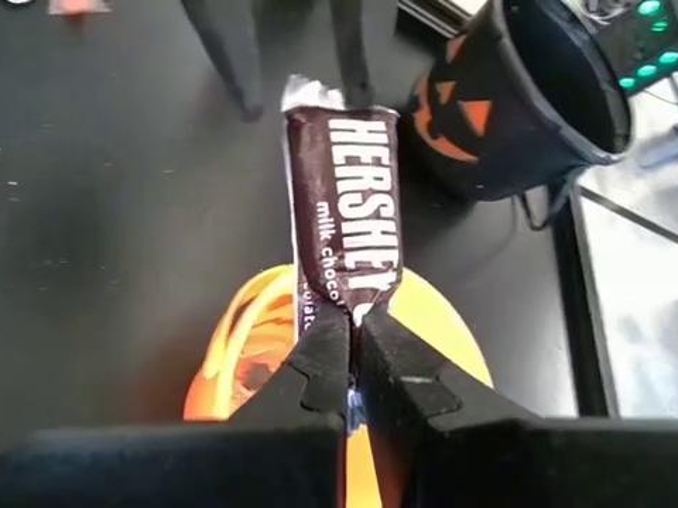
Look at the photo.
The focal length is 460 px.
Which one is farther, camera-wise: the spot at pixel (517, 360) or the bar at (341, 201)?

spot at pixel (517, 360)

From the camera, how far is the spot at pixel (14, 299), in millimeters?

233

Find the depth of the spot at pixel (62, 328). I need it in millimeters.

242

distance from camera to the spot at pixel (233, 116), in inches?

13.9

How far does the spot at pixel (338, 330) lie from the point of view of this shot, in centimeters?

8.8

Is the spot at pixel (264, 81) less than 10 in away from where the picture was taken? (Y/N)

N

